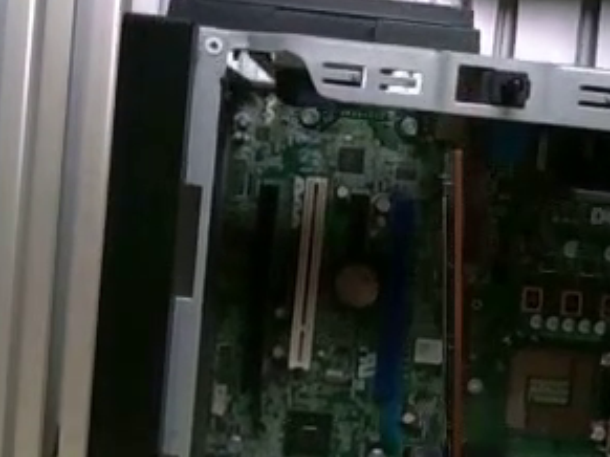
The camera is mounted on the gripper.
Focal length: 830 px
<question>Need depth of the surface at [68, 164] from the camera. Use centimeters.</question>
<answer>~40.1 centimeters.</answer>
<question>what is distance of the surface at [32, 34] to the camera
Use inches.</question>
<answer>~15.7 inches.</answer>
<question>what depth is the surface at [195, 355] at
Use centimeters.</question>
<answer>~23.5 centimeters.</answer>
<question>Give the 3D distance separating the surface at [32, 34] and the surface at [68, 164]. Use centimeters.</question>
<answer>~6.2 centimeters.</answer>
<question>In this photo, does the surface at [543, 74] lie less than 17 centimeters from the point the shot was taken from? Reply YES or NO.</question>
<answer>NO.</answer>
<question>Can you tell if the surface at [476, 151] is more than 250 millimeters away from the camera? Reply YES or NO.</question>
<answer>YES.</answer>
